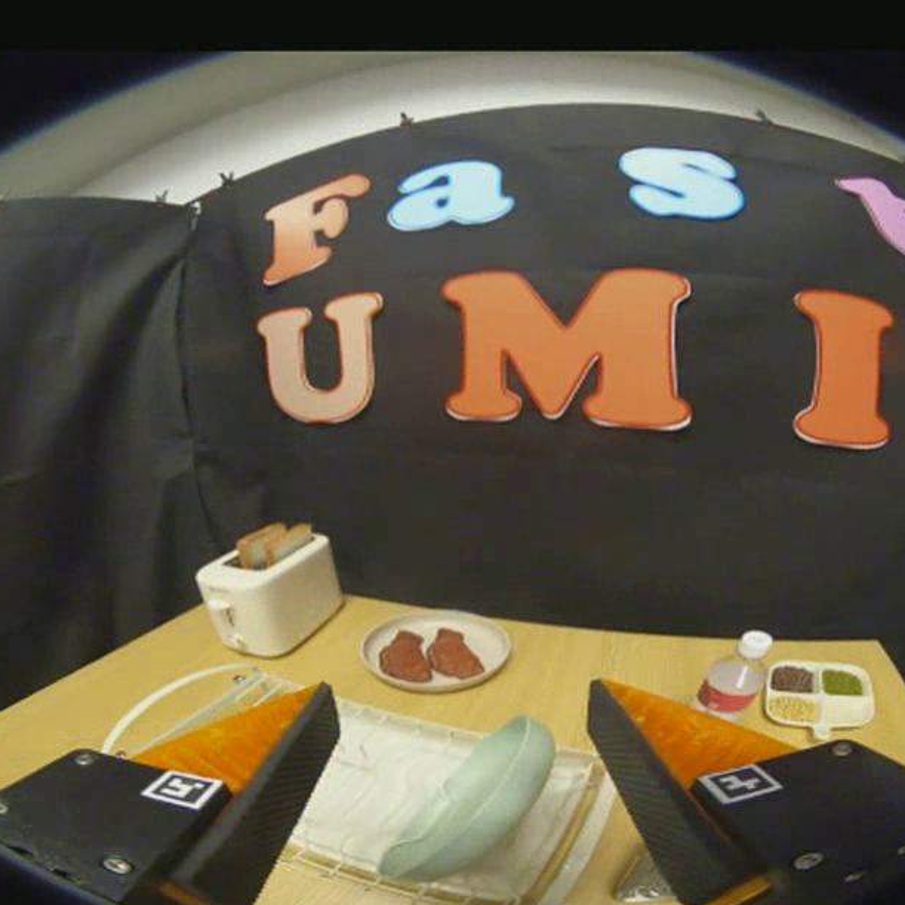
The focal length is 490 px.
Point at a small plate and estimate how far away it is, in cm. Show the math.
Location: (485, 636)
Edges: (360, 651), (510, 651)
Span in the image = 510 - 360 = 150 px
True span ≈ 19.9 cm
Depth = focal length * true span / span in the image = 490 * 19.9 / 150 = 65.0 cm
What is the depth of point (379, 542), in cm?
79.5
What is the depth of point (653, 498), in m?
0.59
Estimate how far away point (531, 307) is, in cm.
56.7
